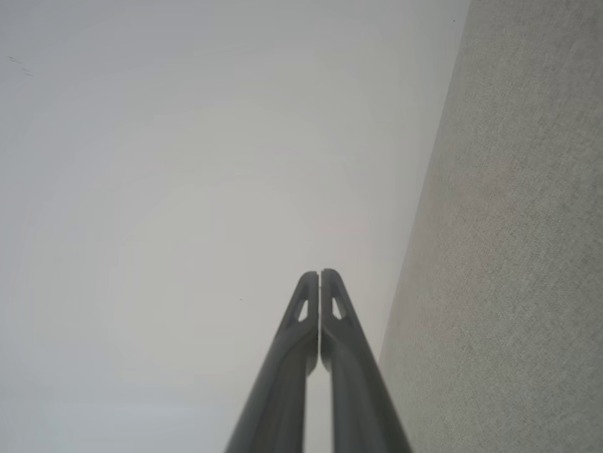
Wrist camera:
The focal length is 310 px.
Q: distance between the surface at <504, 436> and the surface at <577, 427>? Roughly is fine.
7 cm

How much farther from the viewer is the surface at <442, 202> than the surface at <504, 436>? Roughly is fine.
12 cm

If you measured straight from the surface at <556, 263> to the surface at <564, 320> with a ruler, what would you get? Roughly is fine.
3 cm

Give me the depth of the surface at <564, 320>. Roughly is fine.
16 cm

